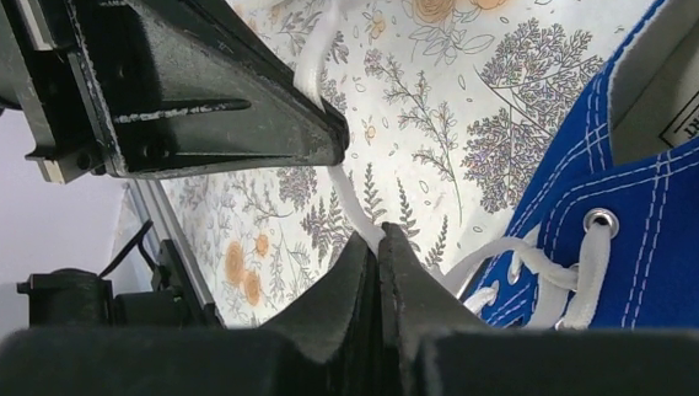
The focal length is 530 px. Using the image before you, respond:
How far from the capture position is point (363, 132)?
336mm

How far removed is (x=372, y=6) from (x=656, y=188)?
0.785 feet

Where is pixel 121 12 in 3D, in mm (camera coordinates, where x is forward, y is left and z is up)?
(183, 78, 64)

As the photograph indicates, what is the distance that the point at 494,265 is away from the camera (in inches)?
7.77

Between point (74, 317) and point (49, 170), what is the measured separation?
336mm

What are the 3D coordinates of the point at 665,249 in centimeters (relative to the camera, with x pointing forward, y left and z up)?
(13.6, -8.4, -1.4)

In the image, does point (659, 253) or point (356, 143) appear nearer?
point (659, 253)

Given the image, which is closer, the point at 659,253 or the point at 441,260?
the point at 659,253

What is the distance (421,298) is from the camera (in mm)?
90

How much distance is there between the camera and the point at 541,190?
0.171 m

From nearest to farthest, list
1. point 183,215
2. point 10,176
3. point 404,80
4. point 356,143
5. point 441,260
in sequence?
point 441,260 < point 404,80 < point 356,143 < point 183,215 < point 10,176

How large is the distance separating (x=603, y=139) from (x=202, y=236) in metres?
0.468

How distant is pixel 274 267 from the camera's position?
42.3 cm

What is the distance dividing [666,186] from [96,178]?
0.777 metres

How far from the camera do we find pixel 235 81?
0.598 ft

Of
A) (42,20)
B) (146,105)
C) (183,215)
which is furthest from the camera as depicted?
(183,215)

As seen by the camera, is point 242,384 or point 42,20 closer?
point 242,384

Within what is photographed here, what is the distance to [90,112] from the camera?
0.625ft

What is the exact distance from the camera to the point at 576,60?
216 mm

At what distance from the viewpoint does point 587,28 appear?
0.212 metres

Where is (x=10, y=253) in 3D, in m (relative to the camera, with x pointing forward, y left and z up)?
(0.767, 0.469, -0.076)

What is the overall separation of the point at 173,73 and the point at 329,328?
141 millimetres
